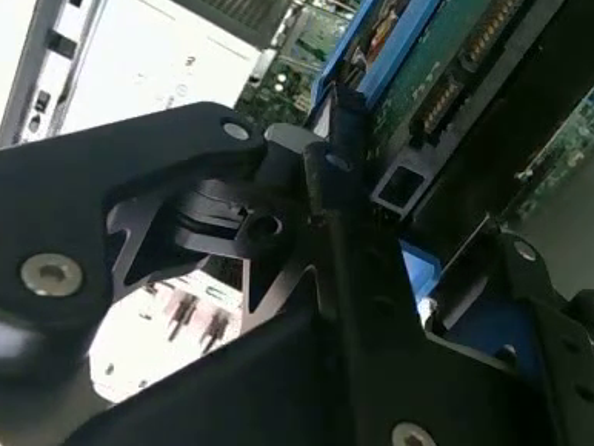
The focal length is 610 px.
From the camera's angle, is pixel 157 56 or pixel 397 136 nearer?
pixel 397 136

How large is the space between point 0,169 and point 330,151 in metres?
0.060

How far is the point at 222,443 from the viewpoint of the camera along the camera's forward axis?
6.7cm

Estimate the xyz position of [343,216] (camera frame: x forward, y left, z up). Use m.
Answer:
(0.101, -0.008, 0.001)

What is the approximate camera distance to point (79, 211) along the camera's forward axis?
8.2cm

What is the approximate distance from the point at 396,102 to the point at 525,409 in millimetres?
75

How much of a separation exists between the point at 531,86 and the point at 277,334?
0.067 meters

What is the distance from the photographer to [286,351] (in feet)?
0.263

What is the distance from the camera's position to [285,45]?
0.414 meters

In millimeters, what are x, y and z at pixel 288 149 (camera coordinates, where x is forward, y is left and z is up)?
(121, 1, 15)

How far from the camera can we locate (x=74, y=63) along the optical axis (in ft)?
1.027

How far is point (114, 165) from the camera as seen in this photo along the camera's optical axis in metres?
0.092

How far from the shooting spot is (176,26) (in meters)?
0.298

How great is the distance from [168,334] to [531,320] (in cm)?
55.5

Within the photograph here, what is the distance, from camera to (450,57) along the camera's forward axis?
0.380ft

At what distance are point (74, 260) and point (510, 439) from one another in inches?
2.36

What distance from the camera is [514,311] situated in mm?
105

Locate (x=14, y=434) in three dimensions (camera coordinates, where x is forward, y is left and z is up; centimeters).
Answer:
(6.7, 2.9, -2.2)

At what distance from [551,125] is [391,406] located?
69 mm

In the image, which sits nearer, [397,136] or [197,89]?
[397,136]

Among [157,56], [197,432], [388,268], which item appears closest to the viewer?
[197,432]

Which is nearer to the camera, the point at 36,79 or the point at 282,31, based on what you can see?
the point at 36,79

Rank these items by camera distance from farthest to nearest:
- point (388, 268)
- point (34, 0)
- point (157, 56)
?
point (157, 56) → point (34, 0) → point (388, 268)
